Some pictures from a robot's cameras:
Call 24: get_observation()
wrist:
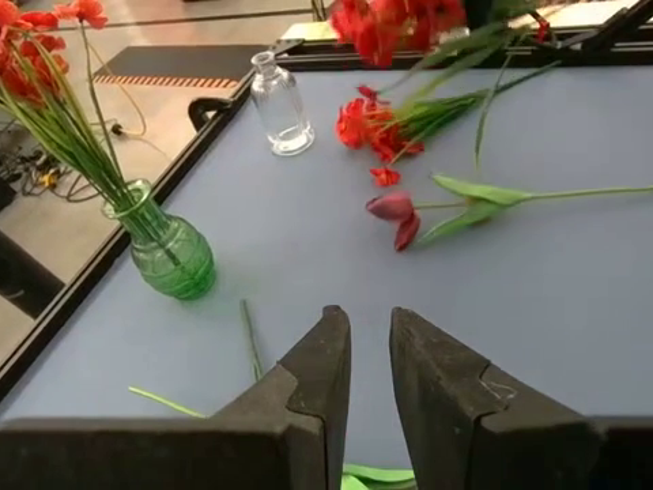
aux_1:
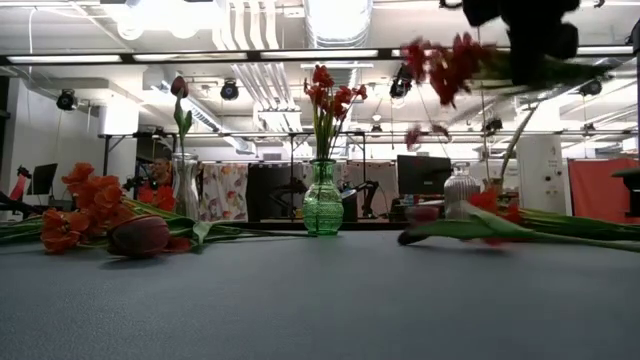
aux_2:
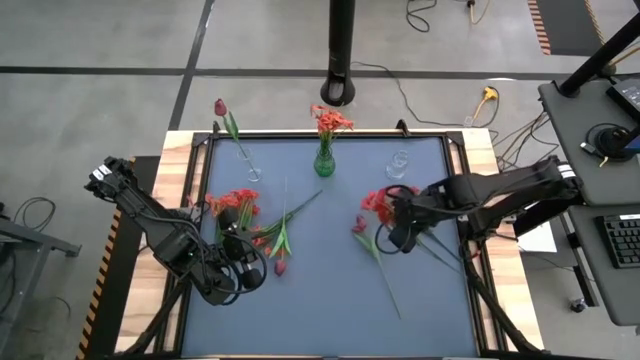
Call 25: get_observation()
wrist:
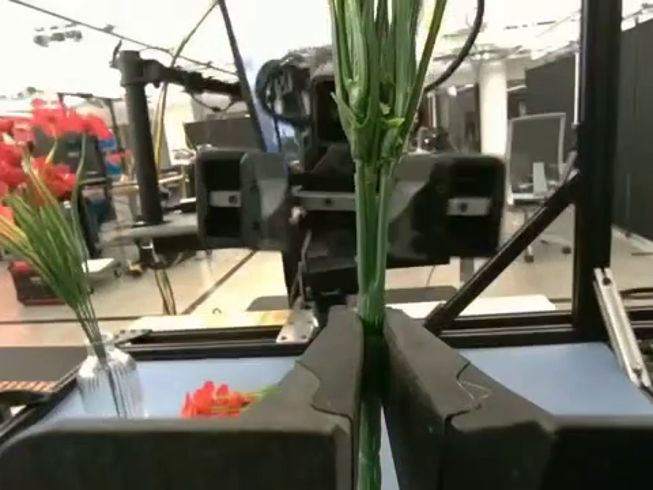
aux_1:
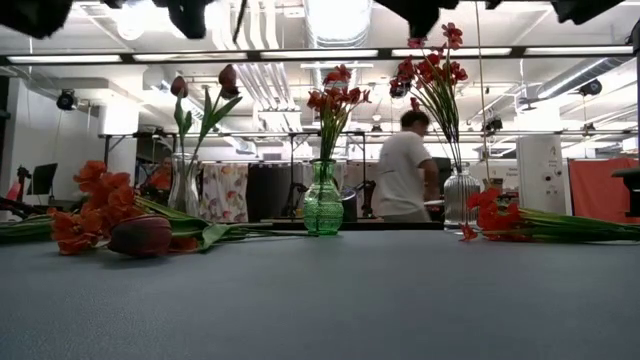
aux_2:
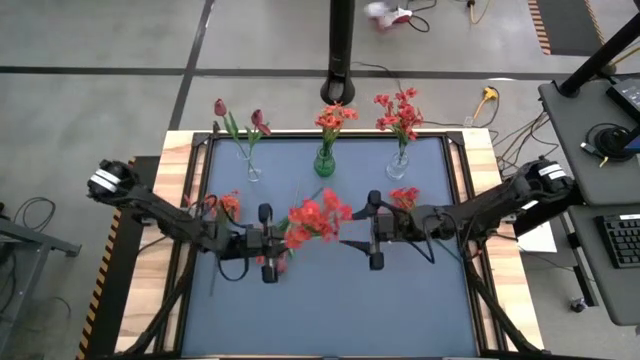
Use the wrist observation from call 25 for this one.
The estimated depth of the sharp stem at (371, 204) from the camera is 10 centimeters.
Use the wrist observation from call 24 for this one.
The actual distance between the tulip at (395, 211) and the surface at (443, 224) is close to 5 centimeters.
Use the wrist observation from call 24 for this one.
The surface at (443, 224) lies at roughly 45 centimeters from the camera.
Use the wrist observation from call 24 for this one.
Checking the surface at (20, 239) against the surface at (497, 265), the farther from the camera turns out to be the surface at (20, 239).
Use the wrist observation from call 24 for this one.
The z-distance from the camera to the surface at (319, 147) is 60 centimeters.
